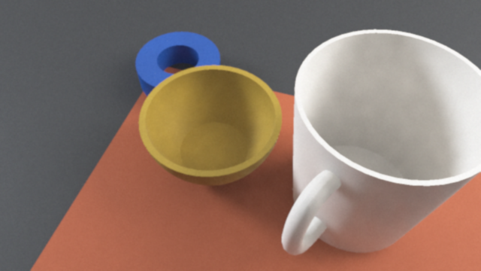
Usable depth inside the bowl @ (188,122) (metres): 0.036 m
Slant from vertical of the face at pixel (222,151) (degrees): 90 deg
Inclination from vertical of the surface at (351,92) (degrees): 5 deg
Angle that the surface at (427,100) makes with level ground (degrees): 85 deg
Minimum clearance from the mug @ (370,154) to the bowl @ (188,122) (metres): 0.010 m
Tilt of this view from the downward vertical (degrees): 37 deg
